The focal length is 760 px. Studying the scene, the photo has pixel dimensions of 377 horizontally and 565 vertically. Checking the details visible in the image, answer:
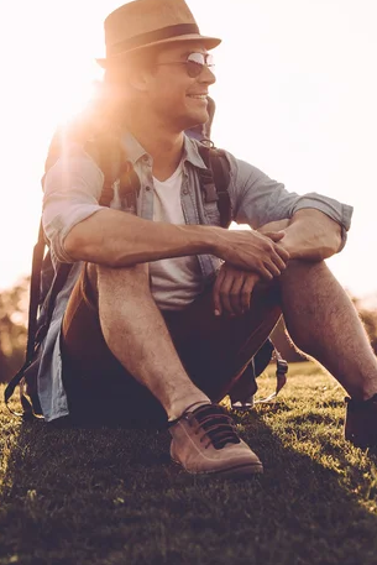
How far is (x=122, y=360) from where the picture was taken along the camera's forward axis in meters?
3.84

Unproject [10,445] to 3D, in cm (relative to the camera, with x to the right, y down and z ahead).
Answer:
(-100, 92, 432)

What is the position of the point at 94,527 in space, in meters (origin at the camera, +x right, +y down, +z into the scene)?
(-0.34, 0.89, 2.80)

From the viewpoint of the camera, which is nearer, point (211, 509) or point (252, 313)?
point (211, 509)

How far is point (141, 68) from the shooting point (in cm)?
472

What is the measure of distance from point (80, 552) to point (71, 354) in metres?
2.02

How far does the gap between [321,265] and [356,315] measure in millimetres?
331

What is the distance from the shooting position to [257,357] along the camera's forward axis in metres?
5.14

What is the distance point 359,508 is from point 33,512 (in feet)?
3.99

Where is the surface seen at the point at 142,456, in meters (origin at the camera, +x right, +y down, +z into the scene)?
(-0.23, 0.89, 3.91)

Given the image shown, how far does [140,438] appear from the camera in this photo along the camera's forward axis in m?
4.35

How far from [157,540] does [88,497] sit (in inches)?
25.8

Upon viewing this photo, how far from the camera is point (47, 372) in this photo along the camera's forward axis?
480cm

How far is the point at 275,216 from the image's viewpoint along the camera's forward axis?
4.80m

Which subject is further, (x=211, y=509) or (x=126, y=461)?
(x=126, y=461)

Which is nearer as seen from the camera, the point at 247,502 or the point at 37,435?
the point at 247,502

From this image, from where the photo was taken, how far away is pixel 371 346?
13.3 feet

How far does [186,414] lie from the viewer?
358 centimetres

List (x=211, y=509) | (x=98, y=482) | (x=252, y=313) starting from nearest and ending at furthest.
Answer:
(x=211, y=509) → (x=98, y=482) → (x=252, y=313)

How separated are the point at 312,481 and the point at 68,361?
5.95ft

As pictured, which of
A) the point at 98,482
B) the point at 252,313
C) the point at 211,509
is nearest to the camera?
the point at 211,509

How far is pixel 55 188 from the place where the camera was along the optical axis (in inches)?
163

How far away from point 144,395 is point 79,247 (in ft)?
3.78
